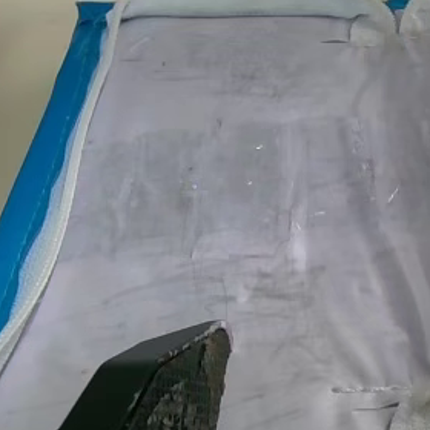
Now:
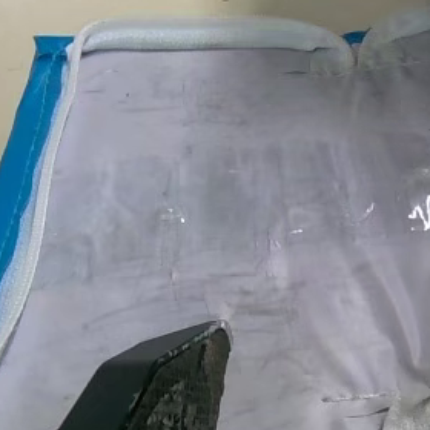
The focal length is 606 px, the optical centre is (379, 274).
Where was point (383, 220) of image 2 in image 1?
[408, 204]
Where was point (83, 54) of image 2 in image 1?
[123, 21]
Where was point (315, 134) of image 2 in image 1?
[346, 109]
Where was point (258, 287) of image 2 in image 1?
[277, 270]
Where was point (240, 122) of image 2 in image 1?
[272, 94]
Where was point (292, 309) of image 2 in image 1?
[309, 295]
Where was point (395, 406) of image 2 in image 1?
[405, 402]
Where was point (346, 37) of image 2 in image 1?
[389, 3]
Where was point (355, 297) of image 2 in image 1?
[373, 284]
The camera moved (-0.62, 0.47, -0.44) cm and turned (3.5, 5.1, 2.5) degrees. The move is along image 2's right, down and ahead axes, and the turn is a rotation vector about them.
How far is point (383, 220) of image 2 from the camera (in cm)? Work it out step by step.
In image 1: (408, 204)
Lens distortion: small
With the camera's turn undone = (408, 204) rotated by (-3.5, -5.1, -2.5) degrees = (352, 241)
Shift in x = 352 − 383 = -31 px
Pixels from centre = 352 − 379 = -27 px
Depth = (focal length × move right − pixels from centre × move ahead) / shift = (606 × (-0.62) − (-27) × (-0.44)) / (-31) = (-375.72 − 11.88) / (-31) = -387.6 / (-31) = 12.5 cm
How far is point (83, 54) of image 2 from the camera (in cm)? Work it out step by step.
In image 1: (123, 21)
Lens distortion: too large to triangulate
Depth ≈ 18.1 cm
